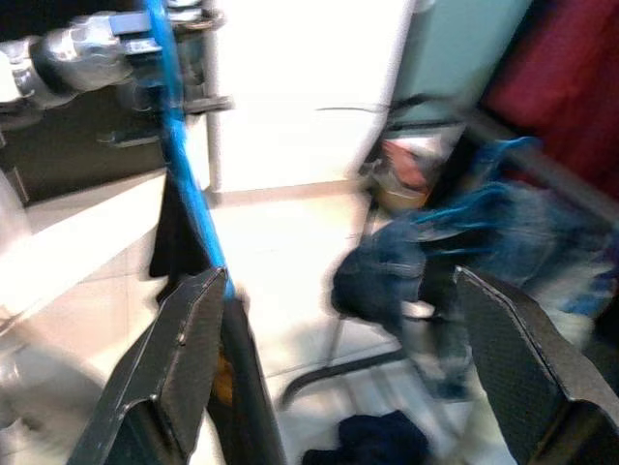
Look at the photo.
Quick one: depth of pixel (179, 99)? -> 0.322 m.
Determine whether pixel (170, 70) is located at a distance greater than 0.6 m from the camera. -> No.
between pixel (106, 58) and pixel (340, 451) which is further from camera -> Pixel (340, 451).
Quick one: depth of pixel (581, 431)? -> 0.066 m.
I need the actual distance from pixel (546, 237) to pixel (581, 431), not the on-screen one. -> 0.434 m.
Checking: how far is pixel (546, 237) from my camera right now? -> 0.438 m.
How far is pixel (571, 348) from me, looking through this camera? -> 0.078 m.
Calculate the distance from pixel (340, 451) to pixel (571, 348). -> 0.907 m.
